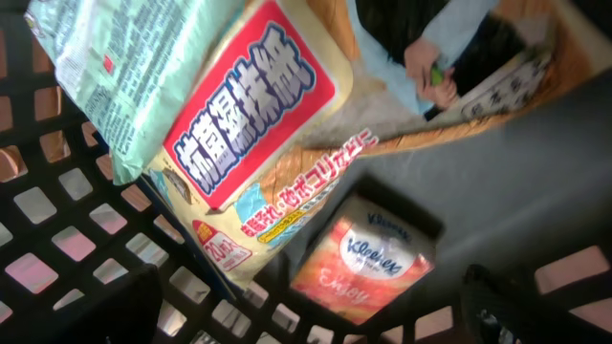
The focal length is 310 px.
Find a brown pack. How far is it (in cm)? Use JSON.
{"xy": [517, 66], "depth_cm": 8.4}
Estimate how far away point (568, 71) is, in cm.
8.5
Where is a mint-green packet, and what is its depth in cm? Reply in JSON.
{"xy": [134, 71], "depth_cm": 10.7}
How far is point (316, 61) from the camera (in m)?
0.098
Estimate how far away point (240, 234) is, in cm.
14.5
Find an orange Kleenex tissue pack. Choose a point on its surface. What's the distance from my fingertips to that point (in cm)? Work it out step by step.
Where the fingertips would meet: pixel (305, 282), depth ≈ 9.5 cm
Orange Kleenex tissue pack: pixel (368, 258), depth ≈ 15.6 cm
Forward = object depth − fingertip depth = 15.6 − 9.5 = 6.1 cm
Right of the fingertips ≈ 3.1 cm
Down from the fingertips ≈ 1.0 cm
Straight-line distance = √(forward² + right² + down²) = √(6.1² + 3.1² + 1.0²) = 6.9 cm
